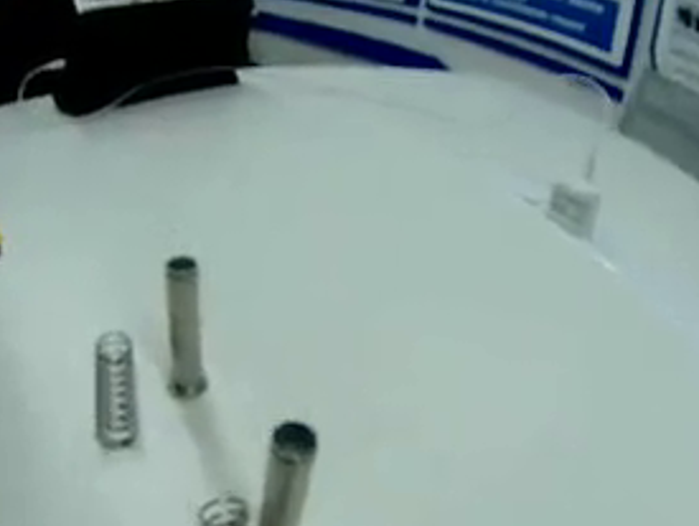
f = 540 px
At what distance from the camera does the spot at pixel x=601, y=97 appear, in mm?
2051 mm

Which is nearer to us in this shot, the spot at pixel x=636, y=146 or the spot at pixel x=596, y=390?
The spot at pixel x=596, y=390

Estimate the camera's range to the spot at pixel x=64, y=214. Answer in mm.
313 mm

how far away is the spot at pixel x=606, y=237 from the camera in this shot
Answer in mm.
423 mm

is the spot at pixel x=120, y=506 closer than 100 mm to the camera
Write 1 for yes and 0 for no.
0

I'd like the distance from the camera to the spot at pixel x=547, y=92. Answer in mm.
2281 mm

